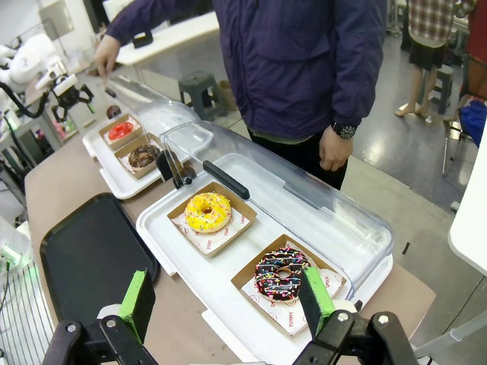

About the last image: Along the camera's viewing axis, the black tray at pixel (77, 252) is 0.568 m out.
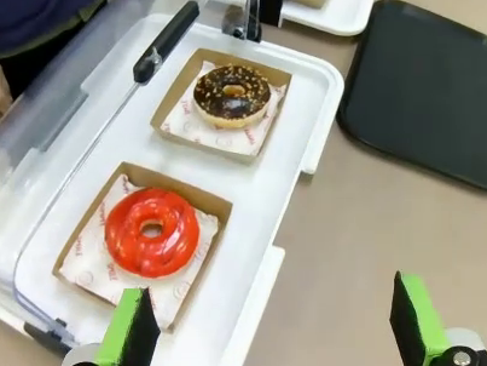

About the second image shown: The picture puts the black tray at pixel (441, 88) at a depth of 0.596 m.
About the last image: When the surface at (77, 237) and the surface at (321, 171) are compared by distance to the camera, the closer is the surface at (77, 237).
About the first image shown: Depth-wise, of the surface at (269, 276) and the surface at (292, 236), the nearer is the surface at (269, 276).
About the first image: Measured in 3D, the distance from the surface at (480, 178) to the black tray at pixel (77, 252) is 1.032 m.
